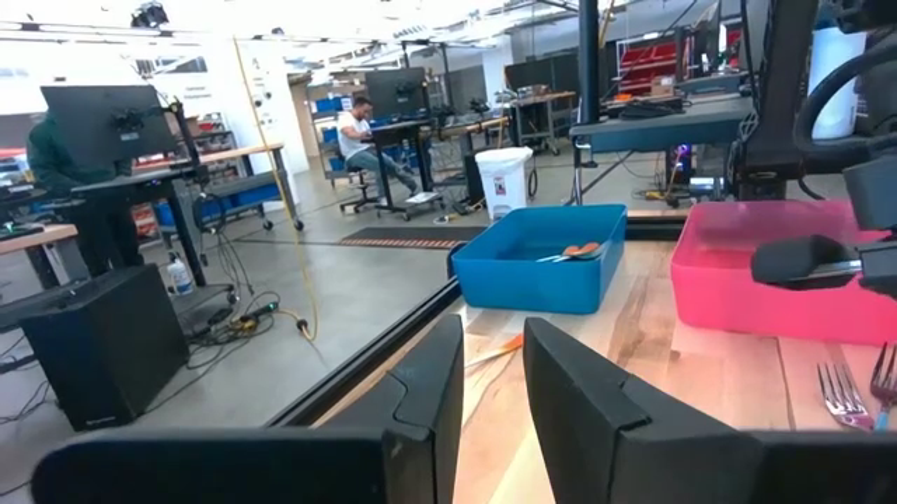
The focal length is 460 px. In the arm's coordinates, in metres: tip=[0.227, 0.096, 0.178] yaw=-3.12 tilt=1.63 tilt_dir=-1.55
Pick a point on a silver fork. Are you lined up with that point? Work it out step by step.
Silver fork: pixel (843, 398)
Spot straight below the gripper: below the image
Error right in the image ≈ 0.253 m
Error up in the image ≈ 0.193 m
Image right, in the arm's axes = (cos(yaw), sin(yaw)) = (cos(-3.12), sin(-3.12)) = (-1.000, -0.022)
Image up, in the arm's axes = (-sin(yaw), cos(yaw)) = (0.022, -1.000)
Move = error right * image right + error up * image up = 0.253 * (-1.000, -0.022) + 0.193 * (0.022, -1.000) = (-0.249, -0.199) m
Goal = tip + move = (0.227, 0.096) + (-0.249, -0.199) = (-0.022, -0.103) m
Length of the move = sqrt((-0.249)^2 + (-0.199)^2) = 0.319 m
Lined up (within 0.02 m)? 0.319 >= 0.02, so no
